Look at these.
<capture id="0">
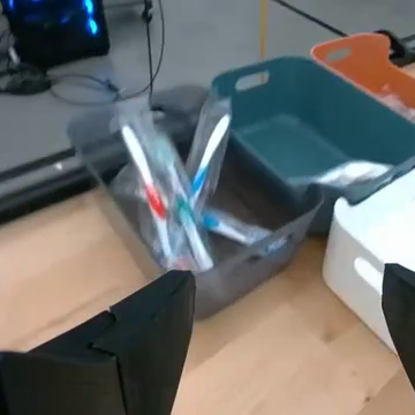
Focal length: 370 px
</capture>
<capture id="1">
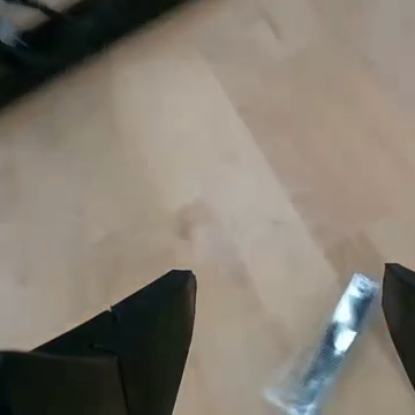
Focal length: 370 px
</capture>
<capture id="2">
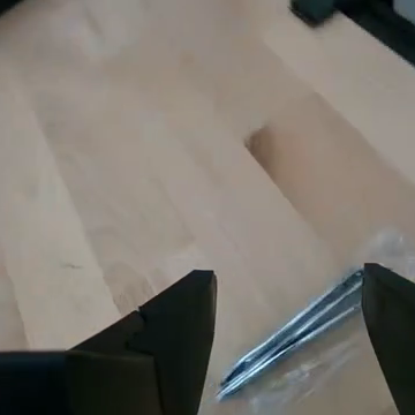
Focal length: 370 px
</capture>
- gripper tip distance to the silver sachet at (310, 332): 5 centimetres
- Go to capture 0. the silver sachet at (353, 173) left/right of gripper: right
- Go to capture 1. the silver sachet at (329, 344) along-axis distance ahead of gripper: 7 centimetres
